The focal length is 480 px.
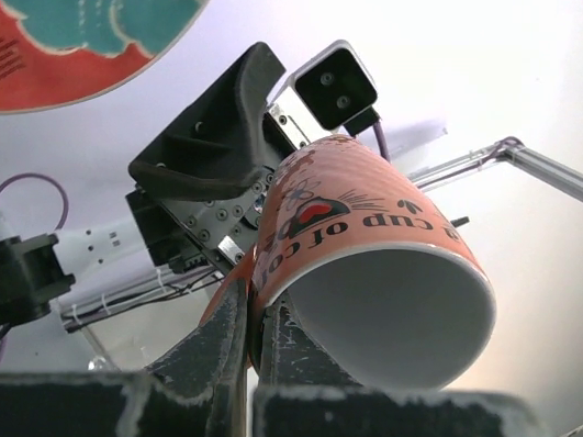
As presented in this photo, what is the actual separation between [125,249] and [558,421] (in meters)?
2.437

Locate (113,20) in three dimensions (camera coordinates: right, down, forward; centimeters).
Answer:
(-7.9, -8.7, 21.0)

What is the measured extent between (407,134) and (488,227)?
45.1cm

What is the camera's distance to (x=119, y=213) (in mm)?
828

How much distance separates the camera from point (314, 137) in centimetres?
31.1

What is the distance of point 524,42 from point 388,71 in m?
0.336

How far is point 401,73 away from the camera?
0.954 metres

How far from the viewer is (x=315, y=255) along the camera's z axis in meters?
0.115

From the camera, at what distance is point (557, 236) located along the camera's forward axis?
145.1cm

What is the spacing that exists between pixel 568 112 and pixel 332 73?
3.673ft

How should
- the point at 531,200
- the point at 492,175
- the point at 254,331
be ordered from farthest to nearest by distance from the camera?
the point at 531,200 > the point at 492,175 > the point at 254,331

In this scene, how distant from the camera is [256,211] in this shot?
0.277 metres

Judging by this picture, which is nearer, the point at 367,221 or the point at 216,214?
the point at 367,221

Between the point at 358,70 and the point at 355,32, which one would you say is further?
the point at 355,32

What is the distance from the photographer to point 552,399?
2.081 metres

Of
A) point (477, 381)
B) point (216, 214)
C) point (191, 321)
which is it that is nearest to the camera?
point (216, 214)

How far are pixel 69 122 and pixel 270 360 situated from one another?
2.449 feet

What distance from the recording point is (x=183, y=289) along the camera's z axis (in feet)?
2.890

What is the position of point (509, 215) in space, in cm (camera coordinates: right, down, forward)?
(60.7, -0.7, 132.5)

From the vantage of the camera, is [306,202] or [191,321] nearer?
[306,202]

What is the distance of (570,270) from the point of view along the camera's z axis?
1579mm

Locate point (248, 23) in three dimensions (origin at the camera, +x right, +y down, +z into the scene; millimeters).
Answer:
(-70, -314, 775)

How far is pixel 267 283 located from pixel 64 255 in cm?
45.0
